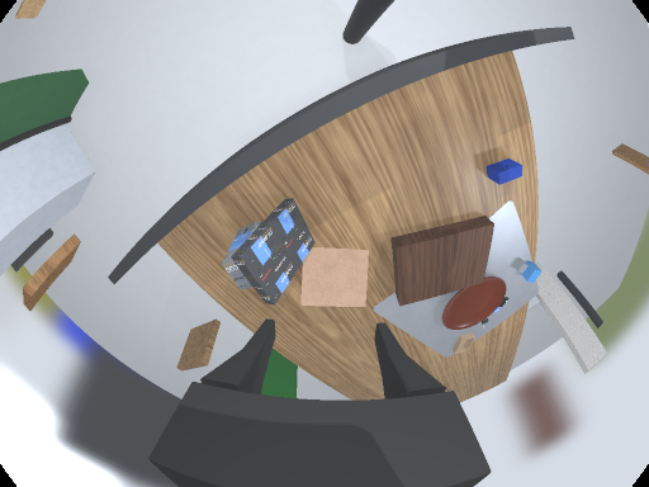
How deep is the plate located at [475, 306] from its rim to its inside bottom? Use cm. 2.0 cm
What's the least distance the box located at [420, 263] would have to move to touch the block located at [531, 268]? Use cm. 18.7 cm
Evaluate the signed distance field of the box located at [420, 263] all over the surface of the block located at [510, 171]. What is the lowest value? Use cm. 9.2 cm
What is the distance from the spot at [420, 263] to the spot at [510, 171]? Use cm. 26.6 cm
